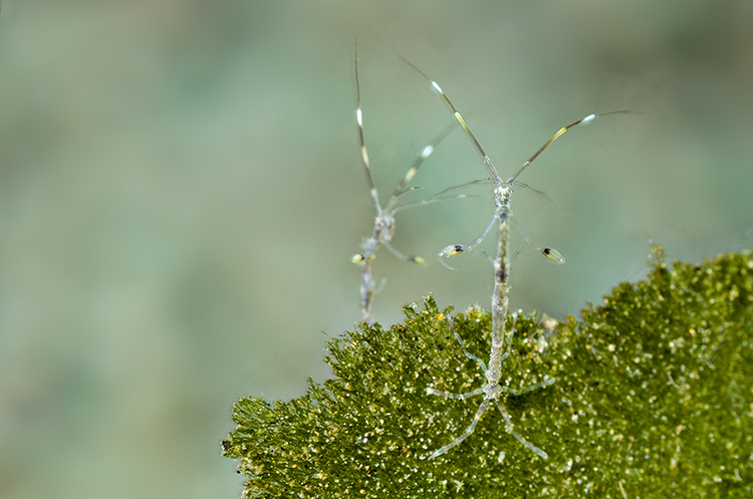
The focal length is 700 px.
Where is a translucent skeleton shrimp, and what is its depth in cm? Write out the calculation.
Position in the image: (499, 283)
Opposite edges: (442, 90), (505, 428)
Size in pixels = √((505 - 442)² + (428 - 90)²) = 344 px
Actual size ≈ 1.6 cm
Depth = focal length × actual size / size in pixels = 700 × 1.6 / 344 = 3.3 cm
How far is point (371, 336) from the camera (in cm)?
3.7
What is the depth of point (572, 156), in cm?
3.7
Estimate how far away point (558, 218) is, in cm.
3.7
